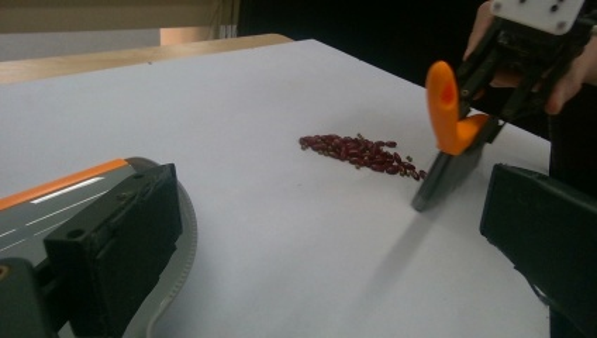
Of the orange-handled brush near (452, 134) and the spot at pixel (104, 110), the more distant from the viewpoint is the spot at pixel (104, 110).
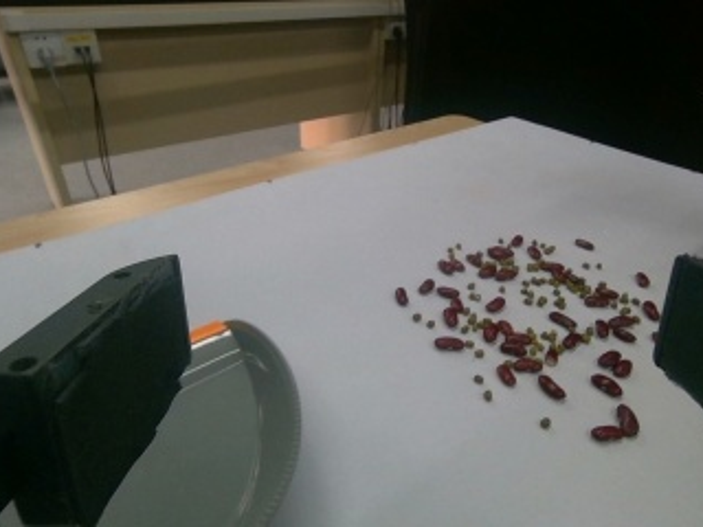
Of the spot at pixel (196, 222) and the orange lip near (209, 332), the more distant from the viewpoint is the spot at pixel (196, 222).
